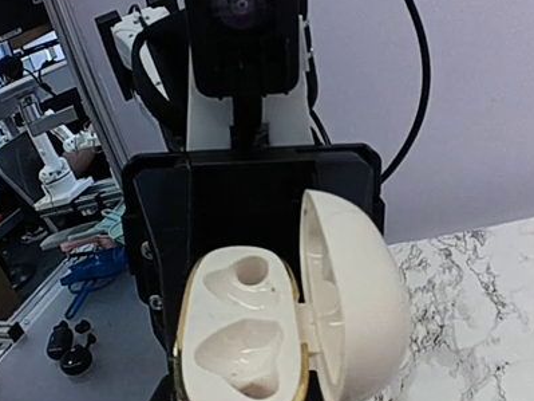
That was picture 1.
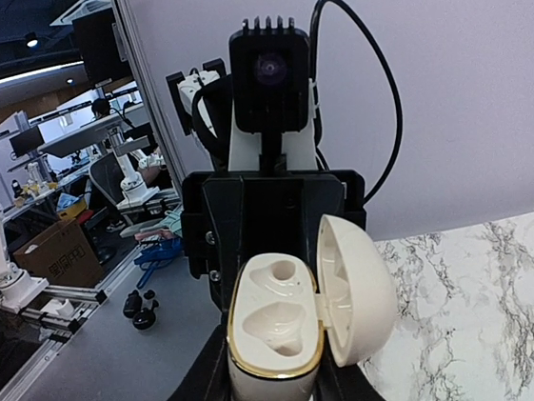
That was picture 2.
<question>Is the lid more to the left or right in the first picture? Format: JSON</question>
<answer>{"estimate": "right"}</answer>
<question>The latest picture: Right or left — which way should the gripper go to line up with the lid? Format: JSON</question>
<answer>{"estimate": "right"}</answer>
